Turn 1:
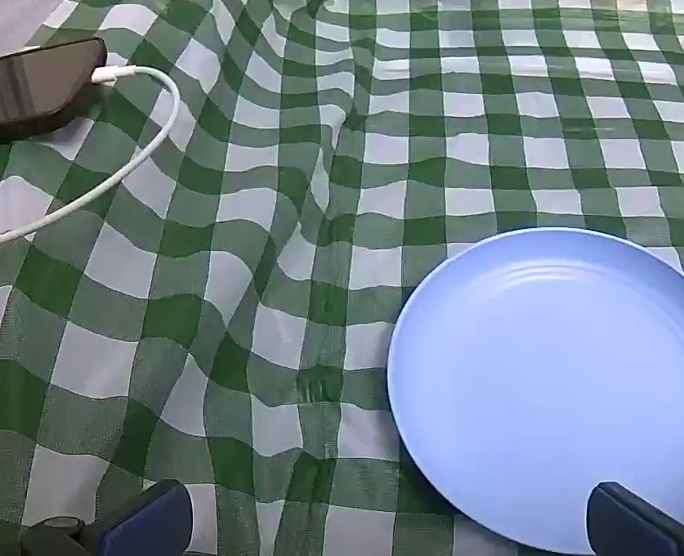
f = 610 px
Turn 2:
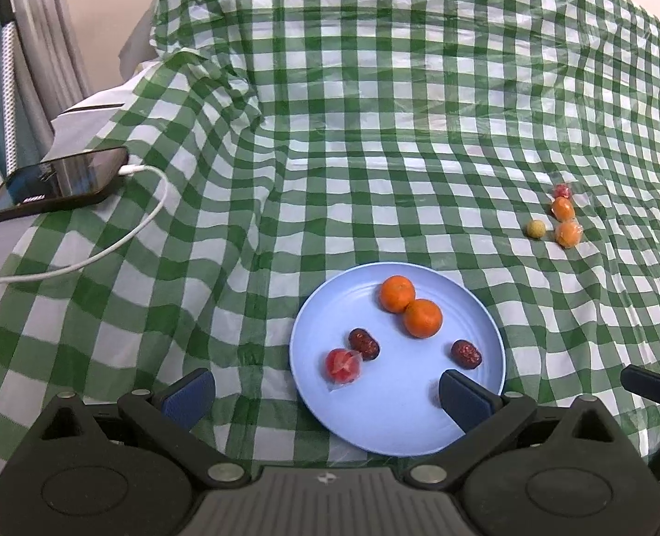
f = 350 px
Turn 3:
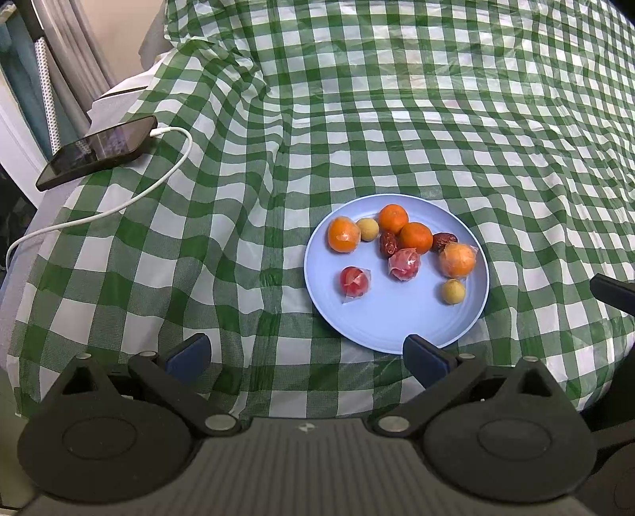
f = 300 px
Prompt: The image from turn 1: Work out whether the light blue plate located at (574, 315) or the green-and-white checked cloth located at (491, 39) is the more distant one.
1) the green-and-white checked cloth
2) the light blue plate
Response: 1

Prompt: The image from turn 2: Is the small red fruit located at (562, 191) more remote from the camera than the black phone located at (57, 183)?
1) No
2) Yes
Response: 2

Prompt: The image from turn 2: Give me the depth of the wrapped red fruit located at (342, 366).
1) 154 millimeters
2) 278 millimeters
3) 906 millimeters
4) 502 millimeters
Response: 2

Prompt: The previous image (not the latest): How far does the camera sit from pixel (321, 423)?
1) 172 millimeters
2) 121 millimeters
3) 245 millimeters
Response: 3

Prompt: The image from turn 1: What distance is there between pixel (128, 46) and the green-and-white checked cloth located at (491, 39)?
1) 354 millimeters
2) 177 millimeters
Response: 1

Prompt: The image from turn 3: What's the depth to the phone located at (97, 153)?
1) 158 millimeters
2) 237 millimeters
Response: 2

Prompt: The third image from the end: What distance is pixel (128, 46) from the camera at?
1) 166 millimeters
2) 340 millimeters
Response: 2

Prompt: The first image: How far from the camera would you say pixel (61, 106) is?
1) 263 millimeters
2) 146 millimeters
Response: 1

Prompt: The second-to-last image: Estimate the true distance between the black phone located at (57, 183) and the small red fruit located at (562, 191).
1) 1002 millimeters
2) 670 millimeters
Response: 2

